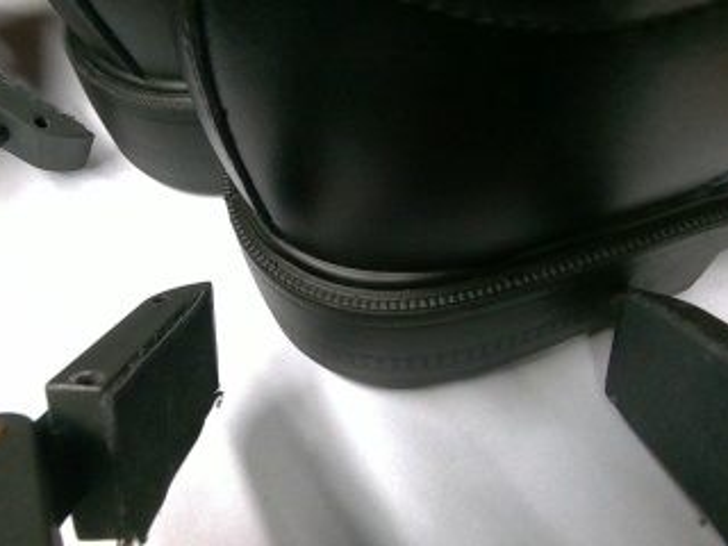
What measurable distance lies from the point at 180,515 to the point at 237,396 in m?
0.026

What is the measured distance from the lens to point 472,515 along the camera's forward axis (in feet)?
0.311

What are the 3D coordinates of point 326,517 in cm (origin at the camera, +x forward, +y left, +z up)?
(9.8, 0.7, -4.9)

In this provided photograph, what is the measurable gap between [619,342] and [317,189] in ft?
0.189

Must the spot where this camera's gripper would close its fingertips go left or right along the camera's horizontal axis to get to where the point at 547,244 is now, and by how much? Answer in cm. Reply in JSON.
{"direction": "right", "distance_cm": 2.3}

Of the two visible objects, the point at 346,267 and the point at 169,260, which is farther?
the point at 169,260

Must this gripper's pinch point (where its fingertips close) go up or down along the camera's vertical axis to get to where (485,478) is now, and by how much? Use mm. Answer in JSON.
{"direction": "down", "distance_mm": 34}

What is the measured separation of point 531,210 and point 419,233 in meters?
0.017

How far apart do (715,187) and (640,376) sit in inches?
1.42

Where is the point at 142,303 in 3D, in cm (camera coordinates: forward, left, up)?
(8.0, 3.6, -0.5)

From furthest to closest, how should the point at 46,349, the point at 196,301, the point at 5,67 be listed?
the point at 5,67
the point at 46,349
the point at 196,301

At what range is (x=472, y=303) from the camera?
0.085 metres

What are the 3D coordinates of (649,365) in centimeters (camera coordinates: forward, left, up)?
(7.9, -4.6, -1.5)

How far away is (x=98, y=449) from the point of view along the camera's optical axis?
60mm

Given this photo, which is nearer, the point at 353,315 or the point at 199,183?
the point at 353,315

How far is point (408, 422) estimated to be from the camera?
0.347ft

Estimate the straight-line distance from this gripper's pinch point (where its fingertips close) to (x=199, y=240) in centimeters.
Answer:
6.4

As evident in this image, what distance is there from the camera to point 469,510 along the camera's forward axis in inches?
3.75

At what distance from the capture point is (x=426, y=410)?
0.350 feet

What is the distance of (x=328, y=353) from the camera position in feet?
0.339

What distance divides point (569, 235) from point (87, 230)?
134mm

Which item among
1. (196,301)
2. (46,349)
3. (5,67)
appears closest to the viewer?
(196,301)

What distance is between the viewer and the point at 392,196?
0.071 meters

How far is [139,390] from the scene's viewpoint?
0.065 m

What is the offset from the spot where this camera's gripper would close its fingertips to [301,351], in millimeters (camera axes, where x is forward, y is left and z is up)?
(3, 23, -12)

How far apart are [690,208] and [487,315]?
4.1 cm
